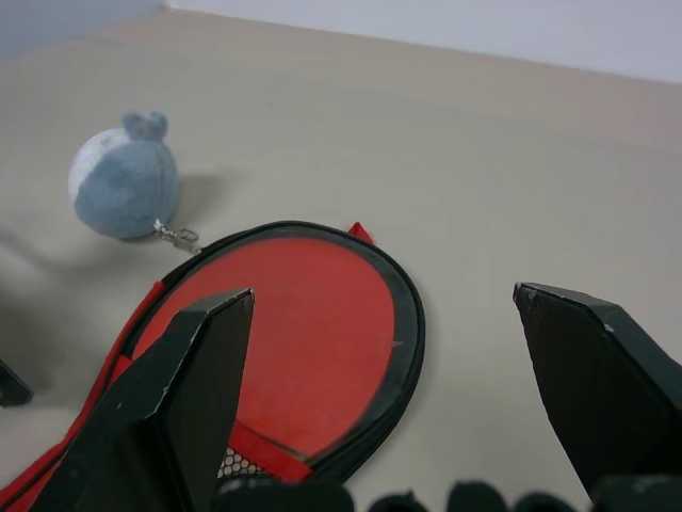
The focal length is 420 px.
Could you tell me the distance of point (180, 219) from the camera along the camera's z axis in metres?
0.328

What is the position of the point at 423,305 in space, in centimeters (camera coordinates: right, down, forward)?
(5.6, 3.1, 26.6)

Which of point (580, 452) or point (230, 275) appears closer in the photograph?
point (580, 452)

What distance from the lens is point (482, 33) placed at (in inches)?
23.22

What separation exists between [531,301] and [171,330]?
0.250 feet

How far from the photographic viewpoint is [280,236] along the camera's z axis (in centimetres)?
29.7

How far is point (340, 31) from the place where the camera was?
2.182 feet

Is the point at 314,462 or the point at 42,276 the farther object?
the point at 42,276

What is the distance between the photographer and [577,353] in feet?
0.251

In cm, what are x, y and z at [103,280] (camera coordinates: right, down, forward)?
(-15.9, 1.7, 28.7)

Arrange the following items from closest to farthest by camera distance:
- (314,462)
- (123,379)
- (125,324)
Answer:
(123,379) → (314,462) → (125,324)

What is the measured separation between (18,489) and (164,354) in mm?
192

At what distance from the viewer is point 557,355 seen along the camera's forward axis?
83 millimetres

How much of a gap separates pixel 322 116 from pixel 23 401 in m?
0.354

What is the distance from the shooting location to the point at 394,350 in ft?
0.752

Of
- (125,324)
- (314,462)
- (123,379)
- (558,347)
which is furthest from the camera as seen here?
(125,324)

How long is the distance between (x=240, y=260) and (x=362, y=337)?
0.101m

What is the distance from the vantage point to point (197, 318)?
74mm

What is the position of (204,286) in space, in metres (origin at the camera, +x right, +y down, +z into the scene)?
(-0.083, 0.019, 0.266)

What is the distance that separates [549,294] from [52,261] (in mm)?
326

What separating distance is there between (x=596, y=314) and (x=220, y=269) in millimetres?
238

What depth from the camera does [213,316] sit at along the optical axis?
0.076m

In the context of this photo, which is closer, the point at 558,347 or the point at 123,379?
the point at 123,379
